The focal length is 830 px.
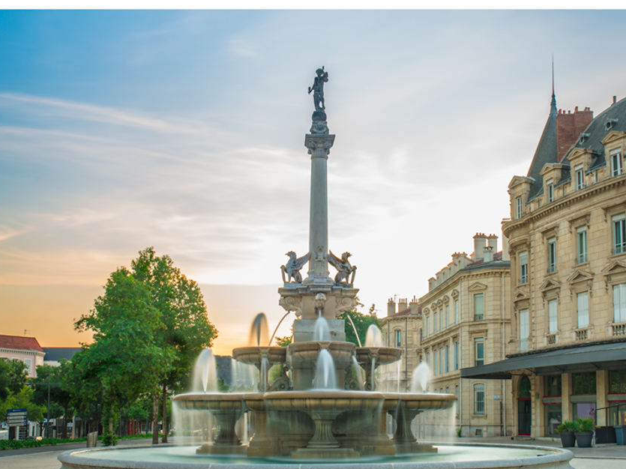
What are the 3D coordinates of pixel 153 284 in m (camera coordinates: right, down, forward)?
(-9.29, 2.90, 48.05)

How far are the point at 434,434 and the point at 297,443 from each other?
41.3m

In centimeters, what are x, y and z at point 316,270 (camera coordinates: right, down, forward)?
(10, 95, 2143)

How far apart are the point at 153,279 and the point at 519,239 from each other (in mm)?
22653

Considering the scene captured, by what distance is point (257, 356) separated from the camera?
2038cm

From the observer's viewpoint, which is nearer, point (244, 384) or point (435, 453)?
point (435, 453)

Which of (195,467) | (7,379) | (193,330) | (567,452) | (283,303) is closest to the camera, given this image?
(195,467)

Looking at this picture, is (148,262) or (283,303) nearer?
(283,303)

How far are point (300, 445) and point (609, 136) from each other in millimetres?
30840

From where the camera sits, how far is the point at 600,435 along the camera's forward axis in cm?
3441

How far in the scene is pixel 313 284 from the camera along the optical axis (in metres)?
21.1

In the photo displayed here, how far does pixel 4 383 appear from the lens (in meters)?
75.7

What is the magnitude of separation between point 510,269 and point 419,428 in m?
12.1

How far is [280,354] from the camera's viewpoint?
2030 cm

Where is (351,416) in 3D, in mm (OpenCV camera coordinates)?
(845, 4022, 18140)

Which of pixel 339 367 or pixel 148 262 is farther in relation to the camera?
pixel 148 262

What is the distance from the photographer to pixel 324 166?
22.2 metres

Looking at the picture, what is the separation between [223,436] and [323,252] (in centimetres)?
542

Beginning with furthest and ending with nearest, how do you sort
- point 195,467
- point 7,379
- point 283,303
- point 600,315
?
point 7,379 → point 600,315 → point 283,303 → point 195,467

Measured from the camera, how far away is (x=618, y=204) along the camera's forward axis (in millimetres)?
41612

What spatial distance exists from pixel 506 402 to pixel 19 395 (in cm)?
4624

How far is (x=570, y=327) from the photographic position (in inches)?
1768

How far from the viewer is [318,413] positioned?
1643cm
